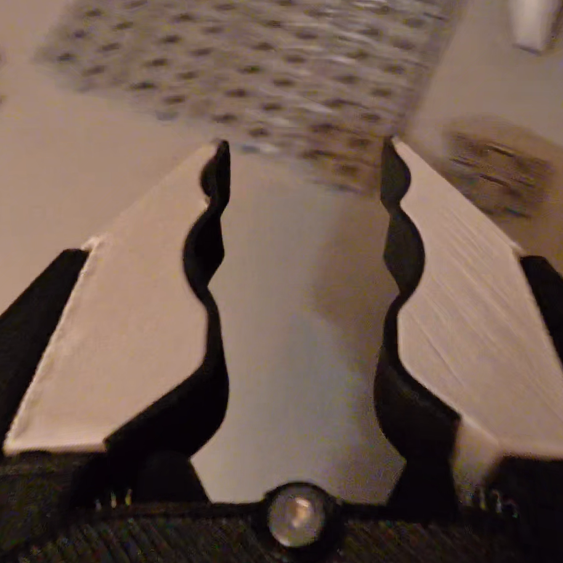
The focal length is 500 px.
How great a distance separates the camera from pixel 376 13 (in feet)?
0.64

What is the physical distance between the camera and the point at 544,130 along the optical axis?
186 millimetres

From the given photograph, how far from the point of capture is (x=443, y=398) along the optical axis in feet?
0.23

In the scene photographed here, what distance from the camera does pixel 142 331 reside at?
8.1 cm

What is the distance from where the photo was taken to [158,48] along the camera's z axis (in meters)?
0.20

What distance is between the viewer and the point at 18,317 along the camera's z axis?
0.09 metres

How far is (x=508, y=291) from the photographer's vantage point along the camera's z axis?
0.280 feet
